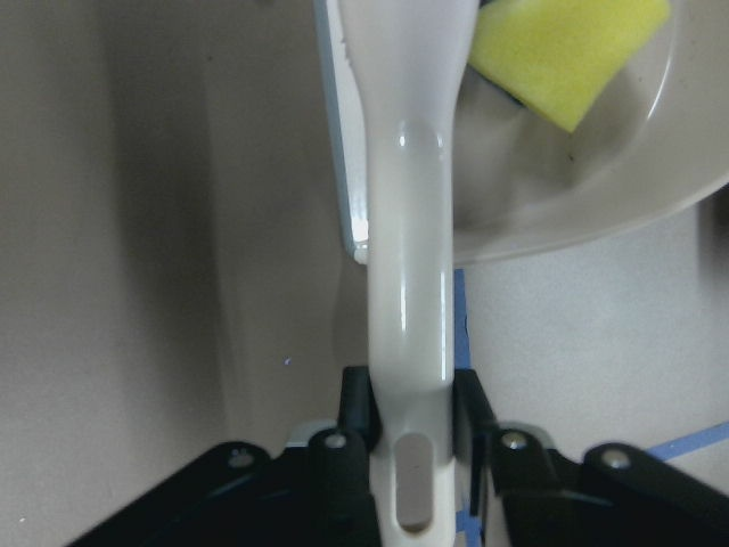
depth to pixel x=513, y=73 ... 199 mm.
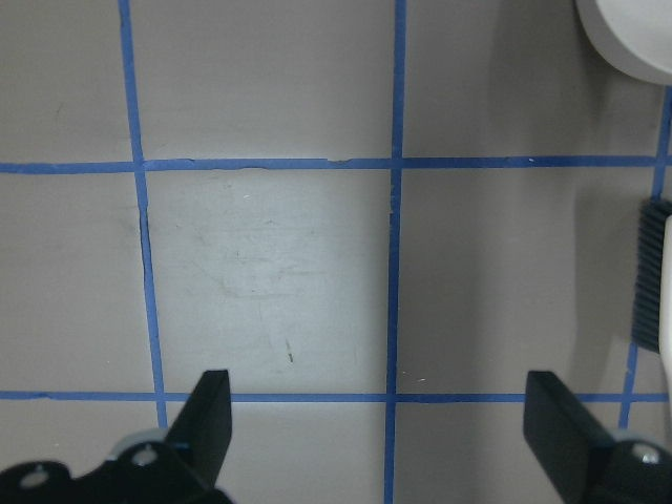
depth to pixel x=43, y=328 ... 495 mm.
